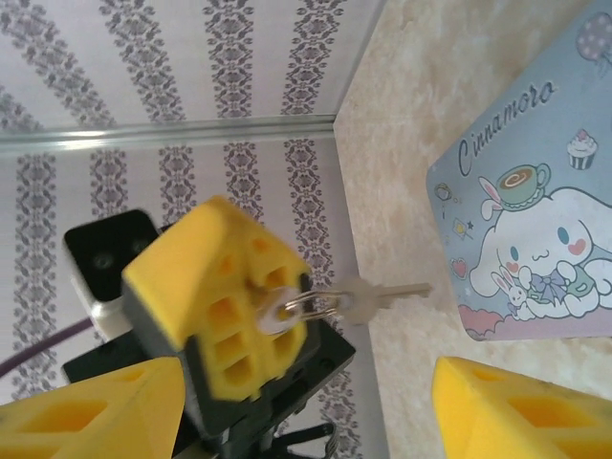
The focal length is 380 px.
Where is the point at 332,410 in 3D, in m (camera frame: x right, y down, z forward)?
(0.050, 0.341, 0.720)

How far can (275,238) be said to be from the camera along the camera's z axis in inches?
4.61

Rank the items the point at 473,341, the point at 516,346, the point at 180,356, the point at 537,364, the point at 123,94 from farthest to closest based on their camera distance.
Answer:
the point at 123,94, the point at 473,341, the point at 516,346, the point at 537,364, the point at 180,356

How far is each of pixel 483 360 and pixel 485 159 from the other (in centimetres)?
23.5

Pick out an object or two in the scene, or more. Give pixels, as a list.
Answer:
- grey key [387,295]

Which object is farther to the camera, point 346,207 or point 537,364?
point 346,207

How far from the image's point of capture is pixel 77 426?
0.07 meters

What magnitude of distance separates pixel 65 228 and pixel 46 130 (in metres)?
0.20

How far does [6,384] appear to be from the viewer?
2.149 feet

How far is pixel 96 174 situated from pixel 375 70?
0.58m

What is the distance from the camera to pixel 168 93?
68.8 cm

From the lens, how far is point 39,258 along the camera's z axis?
0.71 meters

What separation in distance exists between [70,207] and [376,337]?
641 millimetres

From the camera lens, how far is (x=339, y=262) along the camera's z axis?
30.99 inches

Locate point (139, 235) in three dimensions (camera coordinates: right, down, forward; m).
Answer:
(-0.085, 0.001, 0.190)

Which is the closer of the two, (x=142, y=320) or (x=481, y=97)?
(x=142, y=320)

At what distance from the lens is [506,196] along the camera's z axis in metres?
0.21

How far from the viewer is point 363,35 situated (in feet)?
1.98
